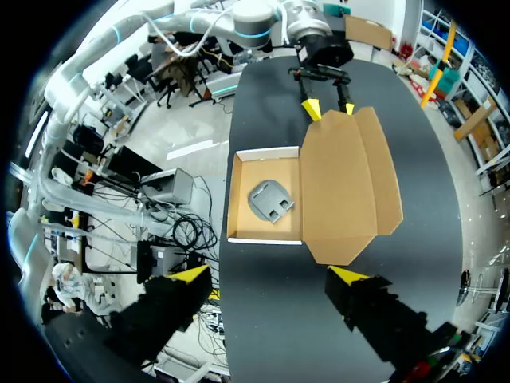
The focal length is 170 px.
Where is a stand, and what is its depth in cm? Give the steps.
Location: (271, 200)
Edge pixels: (257, 185), (282, 216)
Apparent size = √((282 - 257)² + (216 - 185)²) = 40 px
Real size ≈ 8.7 cm
Distance from the camera = focal length × real size / apparent size = 170 × 8.7 / 40 = 37.0 cm
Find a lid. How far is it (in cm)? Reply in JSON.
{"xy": [342, 187], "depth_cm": 23.4}
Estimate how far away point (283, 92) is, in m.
0.448
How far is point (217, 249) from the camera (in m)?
1.043
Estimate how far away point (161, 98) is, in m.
1.841
